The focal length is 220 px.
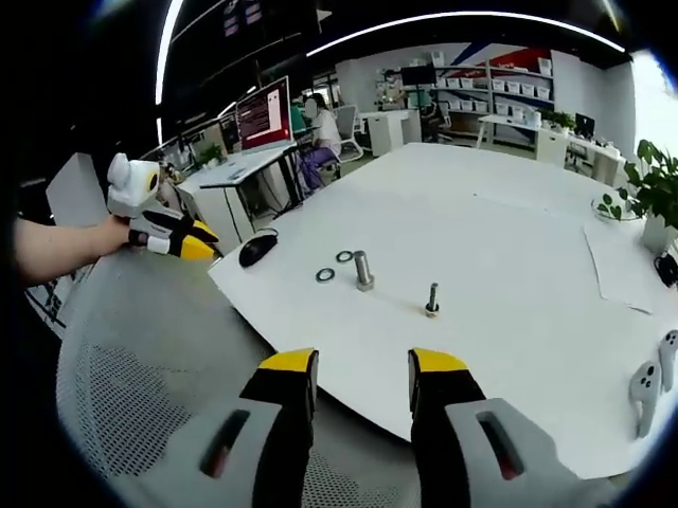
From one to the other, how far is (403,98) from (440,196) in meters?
4.676

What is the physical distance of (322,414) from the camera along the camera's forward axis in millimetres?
219

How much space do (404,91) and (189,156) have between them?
4.761 metres

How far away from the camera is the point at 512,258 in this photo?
345 mm

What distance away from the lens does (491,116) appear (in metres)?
2.412

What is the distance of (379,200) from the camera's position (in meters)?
0.611

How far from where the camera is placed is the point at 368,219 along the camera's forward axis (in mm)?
541

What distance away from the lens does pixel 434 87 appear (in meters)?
4.116

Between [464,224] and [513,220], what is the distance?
135 mm

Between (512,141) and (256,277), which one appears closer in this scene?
(256,277)

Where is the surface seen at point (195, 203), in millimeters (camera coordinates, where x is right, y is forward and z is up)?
(-1544, 1739, 487)

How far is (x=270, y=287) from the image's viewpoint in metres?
0.413

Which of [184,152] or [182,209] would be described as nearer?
[182,209]

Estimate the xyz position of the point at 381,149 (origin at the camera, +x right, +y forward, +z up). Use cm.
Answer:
(46.7, 351.6, 177.5)

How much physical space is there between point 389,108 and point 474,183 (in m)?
4.742

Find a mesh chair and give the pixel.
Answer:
[138, 349]

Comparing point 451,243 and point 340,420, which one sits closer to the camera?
point 340,420

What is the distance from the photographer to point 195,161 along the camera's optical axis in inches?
128.76
